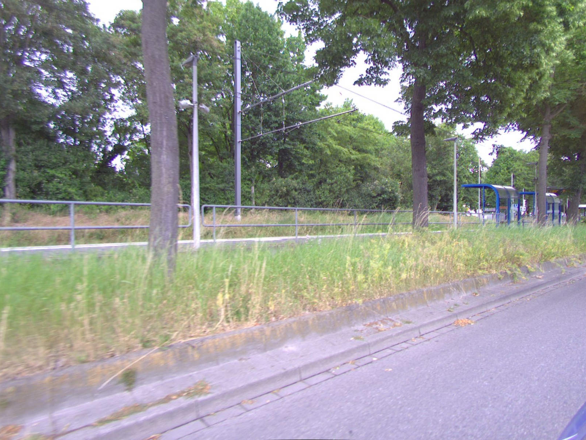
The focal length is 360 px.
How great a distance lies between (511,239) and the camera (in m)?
8.54

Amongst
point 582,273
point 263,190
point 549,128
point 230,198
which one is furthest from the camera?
point 263,190

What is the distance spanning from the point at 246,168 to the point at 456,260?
19.2 m

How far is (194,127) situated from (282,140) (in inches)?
652

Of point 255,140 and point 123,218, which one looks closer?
point 123,218

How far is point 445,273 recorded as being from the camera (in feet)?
20.5

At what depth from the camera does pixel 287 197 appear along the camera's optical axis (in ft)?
86.0

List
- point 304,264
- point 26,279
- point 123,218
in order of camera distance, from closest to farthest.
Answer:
point 26,279
point 304,264
point 123,218

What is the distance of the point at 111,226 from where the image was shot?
6.95 m

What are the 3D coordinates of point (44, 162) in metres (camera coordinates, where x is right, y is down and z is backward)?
(-11.20, -2.50, -16.99)

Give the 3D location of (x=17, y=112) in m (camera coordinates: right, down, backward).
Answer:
(-11.49, -4.34, -15.77)

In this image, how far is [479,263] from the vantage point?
7.16m

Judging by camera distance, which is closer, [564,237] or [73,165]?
[564,237]

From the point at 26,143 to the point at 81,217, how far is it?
150 inches

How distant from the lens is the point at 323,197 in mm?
27876

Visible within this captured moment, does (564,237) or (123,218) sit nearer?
(564,237)

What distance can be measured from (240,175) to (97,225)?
15801 millimetres

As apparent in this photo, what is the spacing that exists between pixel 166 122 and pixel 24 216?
14.7 metres

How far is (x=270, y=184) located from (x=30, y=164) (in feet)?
43.3

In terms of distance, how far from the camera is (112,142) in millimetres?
28157

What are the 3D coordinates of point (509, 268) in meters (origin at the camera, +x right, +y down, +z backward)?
(4.70, 1.00, -7.65)

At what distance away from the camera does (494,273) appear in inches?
276

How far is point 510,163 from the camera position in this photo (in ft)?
181
